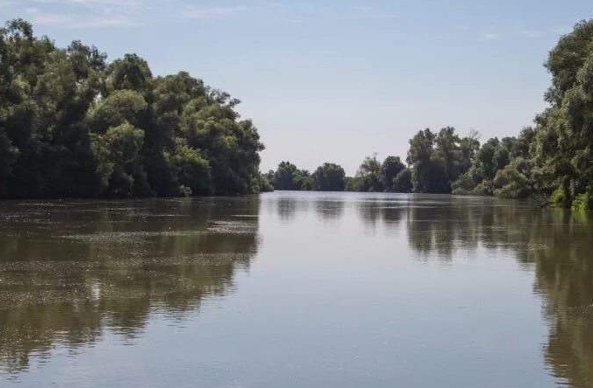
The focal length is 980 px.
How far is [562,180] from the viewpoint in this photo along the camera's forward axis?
67109 millimetres

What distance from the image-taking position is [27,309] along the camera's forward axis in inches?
634

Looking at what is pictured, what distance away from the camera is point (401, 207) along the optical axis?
78.1m

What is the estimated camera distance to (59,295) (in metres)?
17.9

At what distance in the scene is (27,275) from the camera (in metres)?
21.1

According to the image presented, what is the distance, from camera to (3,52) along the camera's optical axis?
79.1m

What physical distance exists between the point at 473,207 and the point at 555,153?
10.6 metres

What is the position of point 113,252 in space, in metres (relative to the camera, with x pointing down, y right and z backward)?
(1.61, -5.03, -27.86)

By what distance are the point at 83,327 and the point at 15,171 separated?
221 ft

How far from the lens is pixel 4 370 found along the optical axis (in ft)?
37.4

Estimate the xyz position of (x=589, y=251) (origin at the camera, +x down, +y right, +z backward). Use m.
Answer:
(1.74, 8.89, -29.22)

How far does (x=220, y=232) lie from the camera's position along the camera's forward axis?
3902cm

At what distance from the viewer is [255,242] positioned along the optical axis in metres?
34.0

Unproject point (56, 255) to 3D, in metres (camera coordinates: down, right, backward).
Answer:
(1.60, -6.16, -26.20)

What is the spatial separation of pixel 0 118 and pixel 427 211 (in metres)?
32.5

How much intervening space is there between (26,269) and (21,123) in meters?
57.2
